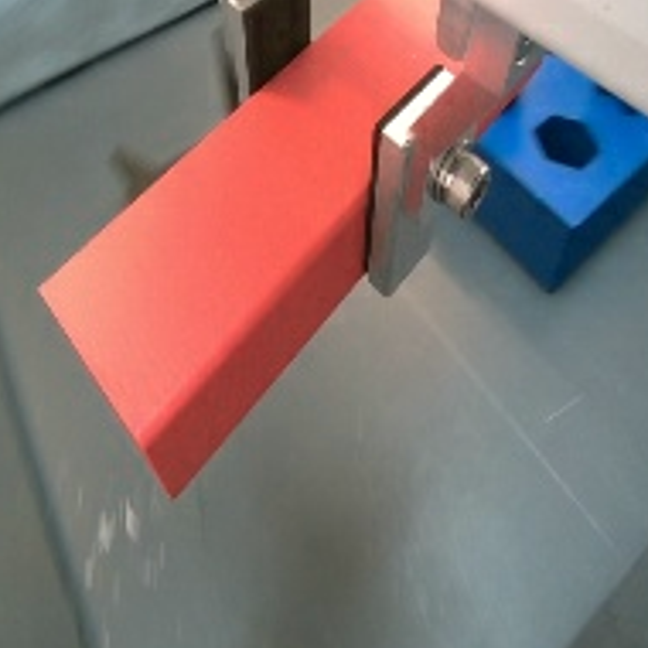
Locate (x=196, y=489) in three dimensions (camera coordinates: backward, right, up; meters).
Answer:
(-0.312, -0.075, -0.073)

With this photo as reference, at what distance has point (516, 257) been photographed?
380mm

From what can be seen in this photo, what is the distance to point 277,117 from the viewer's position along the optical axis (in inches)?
5.36

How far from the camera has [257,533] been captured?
0.983 ft

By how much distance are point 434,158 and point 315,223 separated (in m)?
0.029

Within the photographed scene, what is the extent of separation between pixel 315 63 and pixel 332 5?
0.442 m

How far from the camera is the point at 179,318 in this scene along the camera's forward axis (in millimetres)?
112

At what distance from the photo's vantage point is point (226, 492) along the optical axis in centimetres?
31.1

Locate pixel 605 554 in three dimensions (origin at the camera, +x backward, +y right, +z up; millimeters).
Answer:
(-290, 150, -92)

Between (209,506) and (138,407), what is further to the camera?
(209,506)

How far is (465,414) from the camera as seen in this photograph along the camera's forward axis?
0.329 meters

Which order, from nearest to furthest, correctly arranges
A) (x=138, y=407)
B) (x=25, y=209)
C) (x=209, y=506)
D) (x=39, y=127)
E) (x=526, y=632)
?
(x=138, y=407), (x=526, y=632), (x=209, y=506), (x=25, y=209), (x=39, y=127)

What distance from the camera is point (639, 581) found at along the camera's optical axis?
0.270 m

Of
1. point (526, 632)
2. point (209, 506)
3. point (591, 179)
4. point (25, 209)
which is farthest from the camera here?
point (25, 209)

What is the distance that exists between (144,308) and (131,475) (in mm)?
229

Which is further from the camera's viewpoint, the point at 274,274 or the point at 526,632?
the point at 526,632

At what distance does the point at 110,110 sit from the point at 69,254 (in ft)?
0.435

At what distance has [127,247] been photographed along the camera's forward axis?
0.394ft

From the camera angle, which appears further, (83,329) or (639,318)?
(639,318)

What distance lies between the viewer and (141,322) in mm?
111

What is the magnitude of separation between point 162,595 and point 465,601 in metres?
0.160

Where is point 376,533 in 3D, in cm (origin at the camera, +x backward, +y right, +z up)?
(-29.8, 2.9, -8.7)

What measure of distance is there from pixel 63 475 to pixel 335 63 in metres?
0.267
